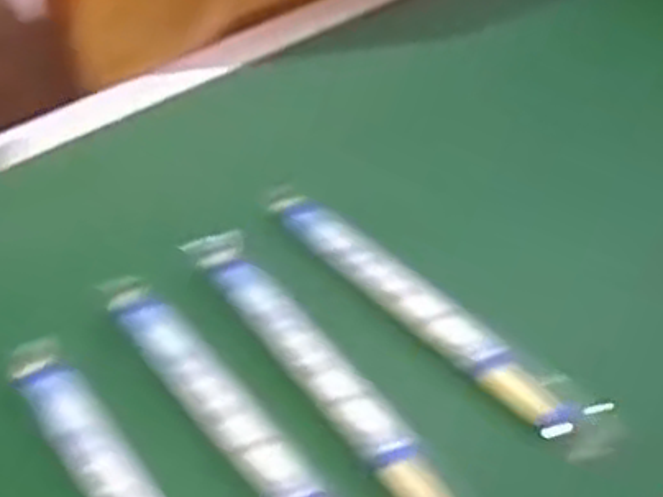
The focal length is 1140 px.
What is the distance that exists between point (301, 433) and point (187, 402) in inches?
2.08

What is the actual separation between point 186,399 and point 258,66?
0.855 ft

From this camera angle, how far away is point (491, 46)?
0.728 metres

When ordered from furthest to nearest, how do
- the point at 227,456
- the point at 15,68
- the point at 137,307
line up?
the point at 15,68, the point at 137,307, the point at 227,456

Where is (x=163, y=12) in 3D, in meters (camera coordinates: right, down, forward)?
(-0.098, -0.138, 0.682)

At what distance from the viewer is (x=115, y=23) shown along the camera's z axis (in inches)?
26.94

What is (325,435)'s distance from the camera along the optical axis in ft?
1.597

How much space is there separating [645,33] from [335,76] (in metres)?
0.209

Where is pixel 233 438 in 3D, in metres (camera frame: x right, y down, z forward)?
(-0.042, 0.082, 0.491)

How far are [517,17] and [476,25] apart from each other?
0.028 metres

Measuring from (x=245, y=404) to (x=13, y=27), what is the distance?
575 millimetres

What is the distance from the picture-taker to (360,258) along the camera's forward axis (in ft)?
1.846

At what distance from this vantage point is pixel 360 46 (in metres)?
0.715

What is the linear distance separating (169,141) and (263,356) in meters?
0.187

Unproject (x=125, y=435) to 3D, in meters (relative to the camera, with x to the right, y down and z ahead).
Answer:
(-0.088, 0.080, 0.494)

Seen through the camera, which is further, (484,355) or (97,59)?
(97,59)

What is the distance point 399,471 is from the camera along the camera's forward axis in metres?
0.471

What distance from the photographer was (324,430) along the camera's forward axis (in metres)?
0.489

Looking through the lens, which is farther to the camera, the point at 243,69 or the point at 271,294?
the point at 243,69

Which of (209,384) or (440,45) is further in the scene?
(440,45)

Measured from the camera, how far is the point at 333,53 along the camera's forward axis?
0.710 m

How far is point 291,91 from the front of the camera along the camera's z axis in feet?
2.277

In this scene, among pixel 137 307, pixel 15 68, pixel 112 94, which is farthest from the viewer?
pixel 15 68
